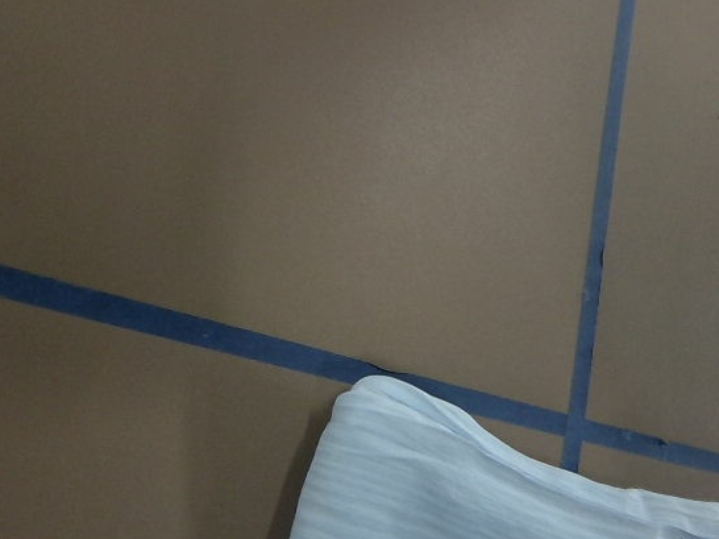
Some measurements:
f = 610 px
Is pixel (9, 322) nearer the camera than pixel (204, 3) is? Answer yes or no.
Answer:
Yes
